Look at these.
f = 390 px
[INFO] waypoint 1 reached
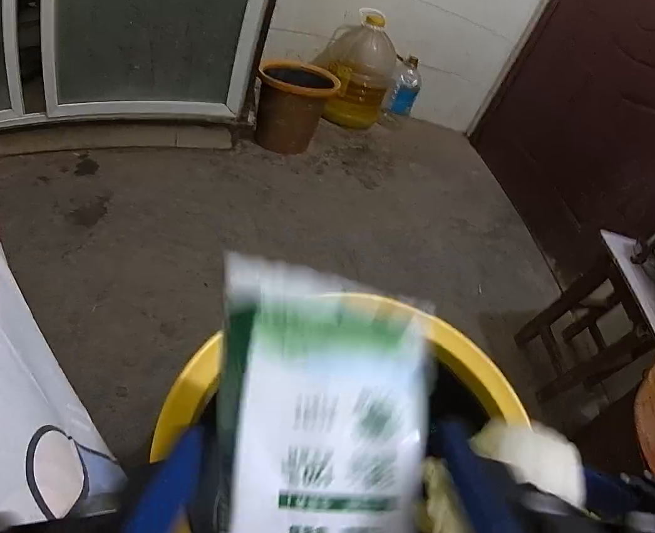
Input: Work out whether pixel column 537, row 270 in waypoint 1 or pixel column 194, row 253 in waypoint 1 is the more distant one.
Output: Pixel column 537, row 270 in waypoint 1.
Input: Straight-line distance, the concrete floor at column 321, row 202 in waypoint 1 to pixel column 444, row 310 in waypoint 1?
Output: About 48.0 cm.
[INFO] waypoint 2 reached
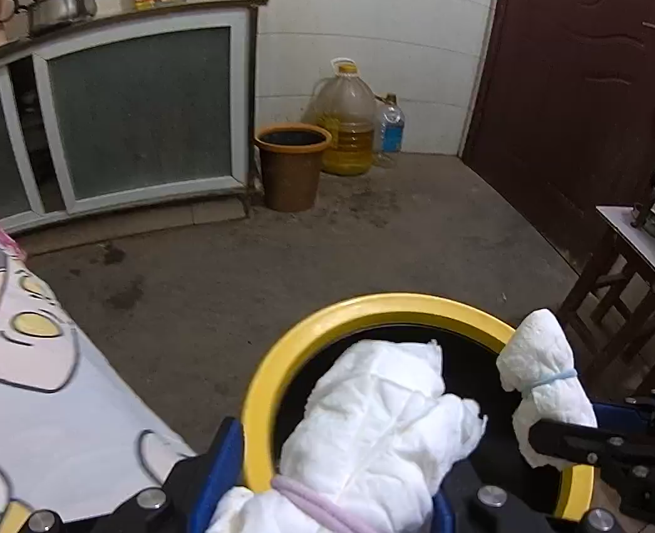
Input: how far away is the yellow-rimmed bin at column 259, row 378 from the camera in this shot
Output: About 26.6 cm.
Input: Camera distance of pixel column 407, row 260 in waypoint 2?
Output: About 123.4 cm.
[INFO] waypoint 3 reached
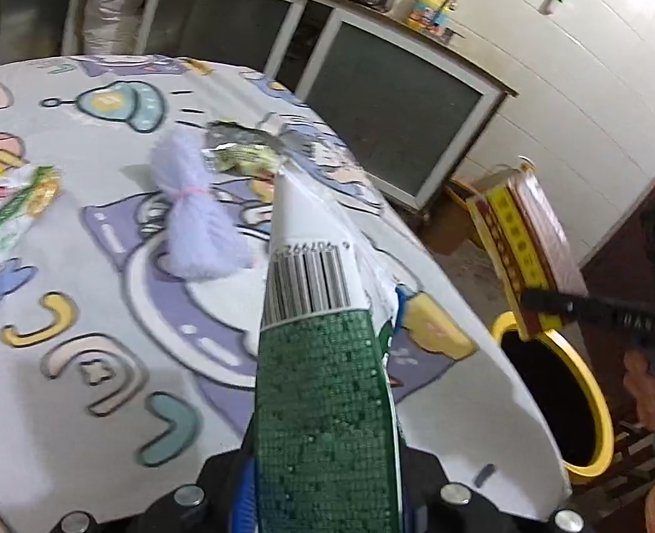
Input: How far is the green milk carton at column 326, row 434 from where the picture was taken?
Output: About 8.0 cm.
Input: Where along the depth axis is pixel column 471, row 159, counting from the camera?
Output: About 186.7 cm.
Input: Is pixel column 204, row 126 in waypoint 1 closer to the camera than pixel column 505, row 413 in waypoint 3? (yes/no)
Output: No.
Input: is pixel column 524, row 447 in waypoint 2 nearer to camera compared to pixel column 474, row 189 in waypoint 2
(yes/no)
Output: Yes.
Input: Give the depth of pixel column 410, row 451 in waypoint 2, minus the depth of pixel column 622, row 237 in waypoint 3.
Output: -167.4 cm.
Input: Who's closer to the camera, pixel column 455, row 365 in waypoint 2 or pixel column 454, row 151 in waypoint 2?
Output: Pixel column 455, row 365 in waypoint 2.
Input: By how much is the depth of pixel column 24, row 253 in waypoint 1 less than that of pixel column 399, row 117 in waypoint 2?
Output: 93.1 cm.
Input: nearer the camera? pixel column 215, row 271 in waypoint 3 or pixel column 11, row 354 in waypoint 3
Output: Pixel column 11, row 354 in waypoint 3.
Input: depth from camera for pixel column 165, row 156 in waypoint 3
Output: About 30.3 cm.
